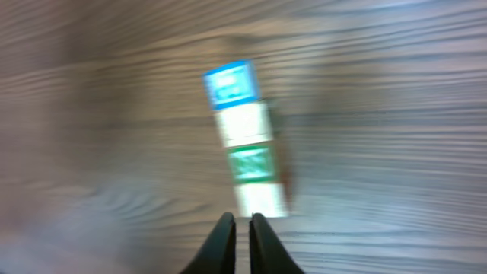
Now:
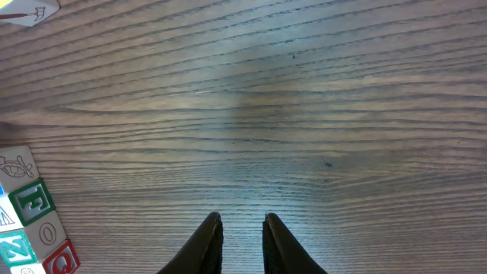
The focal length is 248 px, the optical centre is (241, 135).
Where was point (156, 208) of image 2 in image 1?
[409, 135]
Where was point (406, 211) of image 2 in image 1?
out of view
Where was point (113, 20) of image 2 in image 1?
out of view
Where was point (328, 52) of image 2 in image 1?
out of view
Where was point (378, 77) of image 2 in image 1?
out of view
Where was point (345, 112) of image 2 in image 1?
out of view
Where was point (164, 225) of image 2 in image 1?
[415, 159]
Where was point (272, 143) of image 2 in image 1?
out of view
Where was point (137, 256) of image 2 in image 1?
[364, 195]
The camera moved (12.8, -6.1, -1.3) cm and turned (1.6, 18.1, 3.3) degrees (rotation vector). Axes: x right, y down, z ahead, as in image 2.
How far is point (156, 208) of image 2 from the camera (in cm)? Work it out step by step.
In image 1: (409, 135)
Lens distortion: small
Without the rotation = (409, 135) rotated by (-1.6, -18.1, -3.3) degrees = (312, 135)
Shift in x = 312 - 156 = 156 px
Pixels from centre = 312 - 241 = 71 px
Depth = (focal length · move right - pixels from centre · move ahead) / shift = (248 · 12.8 - 71 · (-1.3)) / 156 = (3174.4 - (-92.3)) / 156 = 3266.7 / 156 = 20.9 cm
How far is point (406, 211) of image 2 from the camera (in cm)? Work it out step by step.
In image 1: out of view, so can't triangulate
Depth by eye ≈ 18.6 cm
